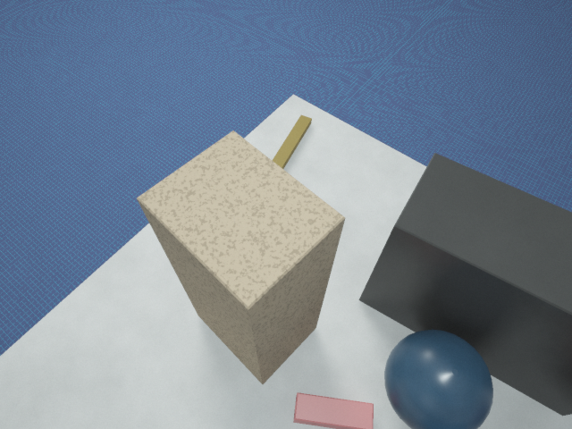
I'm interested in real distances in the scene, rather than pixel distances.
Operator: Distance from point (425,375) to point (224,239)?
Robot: 0.155 m
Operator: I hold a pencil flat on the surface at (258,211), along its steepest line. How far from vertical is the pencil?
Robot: 90 degrees
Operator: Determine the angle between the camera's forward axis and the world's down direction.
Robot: 32 degrees
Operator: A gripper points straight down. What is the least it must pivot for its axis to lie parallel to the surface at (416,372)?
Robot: 53 degrees
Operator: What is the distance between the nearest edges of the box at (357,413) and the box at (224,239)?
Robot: 0.023 m
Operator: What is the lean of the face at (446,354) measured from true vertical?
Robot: 69 degrees
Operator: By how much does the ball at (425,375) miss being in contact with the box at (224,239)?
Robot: 0.054 m
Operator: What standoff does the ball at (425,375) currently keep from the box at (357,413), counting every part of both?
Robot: 0.010 m
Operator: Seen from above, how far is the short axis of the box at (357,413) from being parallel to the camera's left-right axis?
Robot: 84 degrees
